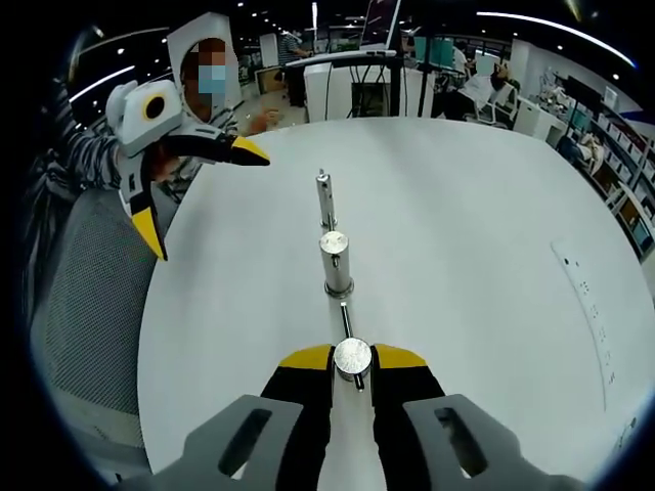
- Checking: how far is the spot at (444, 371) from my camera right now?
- 5.6 in
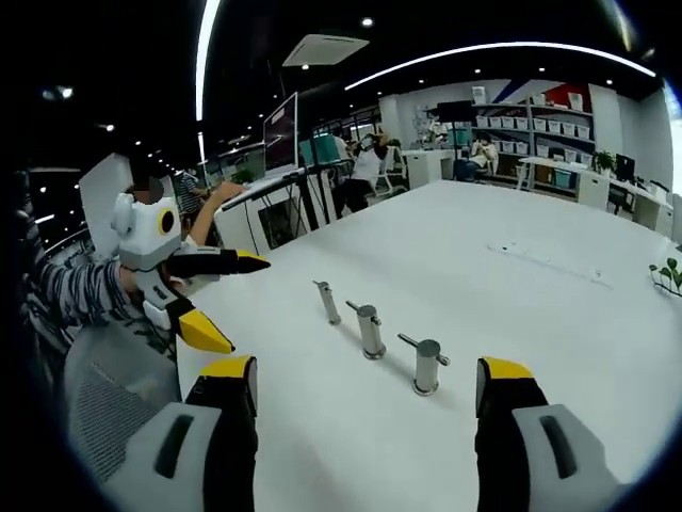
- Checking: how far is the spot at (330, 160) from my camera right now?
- 68.9 in
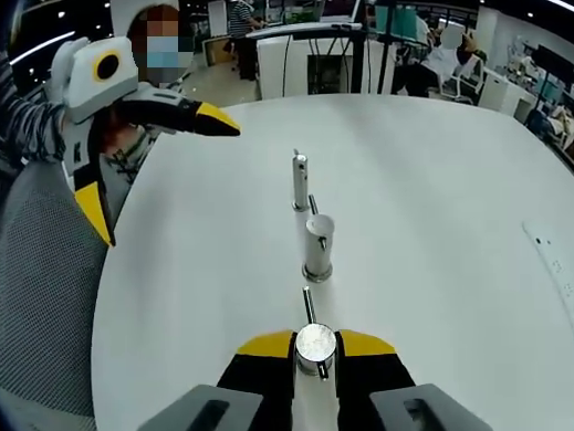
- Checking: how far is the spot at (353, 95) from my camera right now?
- 19.3 in
